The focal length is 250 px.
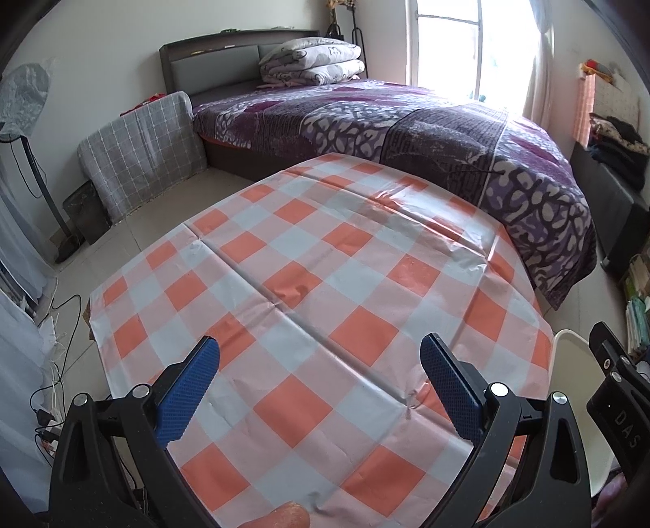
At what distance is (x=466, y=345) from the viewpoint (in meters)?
0.238

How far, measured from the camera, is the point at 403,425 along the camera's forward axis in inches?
7.49

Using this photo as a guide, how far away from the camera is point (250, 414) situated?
0.207m

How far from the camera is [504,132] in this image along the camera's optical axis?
563 mm

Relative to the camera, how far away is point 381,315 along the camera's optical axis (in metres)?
0.277

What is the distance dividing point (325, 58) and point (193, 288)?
176.7cm

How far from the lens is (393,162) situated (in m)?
0.545

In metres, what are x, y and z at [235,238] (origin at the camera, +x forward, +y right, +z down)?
(0.388, -0.136, -0.050)

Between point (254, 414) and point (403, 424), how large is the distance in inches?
5.54

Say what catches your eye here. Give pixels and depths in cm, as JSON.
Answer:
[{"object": "table", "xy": [309, 260], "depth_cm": 34.3}]

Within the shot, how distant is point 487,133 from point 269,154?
2.441 feet

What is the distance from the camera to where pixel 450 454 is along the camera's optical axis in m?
0.161

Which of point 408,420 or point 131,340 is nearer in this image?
point 408,420

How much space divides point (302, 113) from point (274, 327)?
0.691 meters

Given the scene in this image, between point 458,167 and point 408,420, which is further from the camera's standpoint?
point 458,167

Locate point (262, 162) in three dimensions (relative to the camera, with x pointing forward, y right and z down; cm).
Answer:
(92.8, -23.4, -42.9)

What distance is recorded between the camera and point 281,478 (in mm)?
162

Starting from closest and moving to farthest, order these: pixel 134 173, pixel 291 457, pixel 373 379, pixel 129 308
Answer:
pixel 291 457 → pixel 373 379 → pixel 129 308 → pixel 134 173
